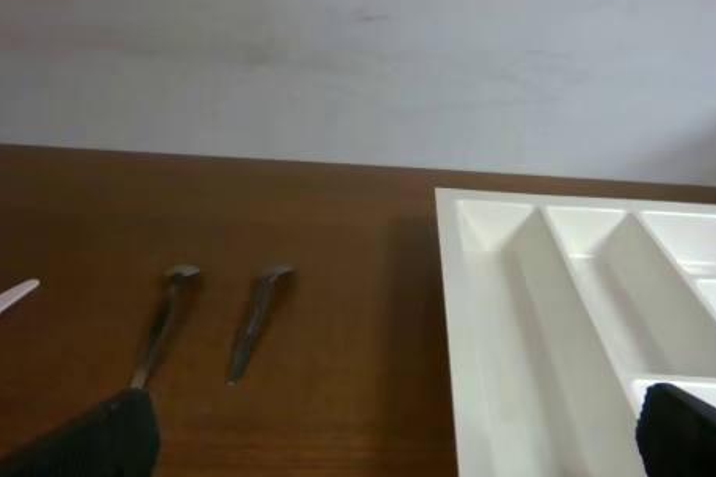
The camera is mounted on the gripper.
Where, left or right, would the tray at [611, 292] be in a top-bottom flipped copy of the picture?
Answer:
right
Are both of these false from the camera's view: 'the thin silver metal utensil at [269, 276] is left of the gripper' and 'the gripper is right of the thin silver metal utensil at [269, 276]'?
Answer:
no
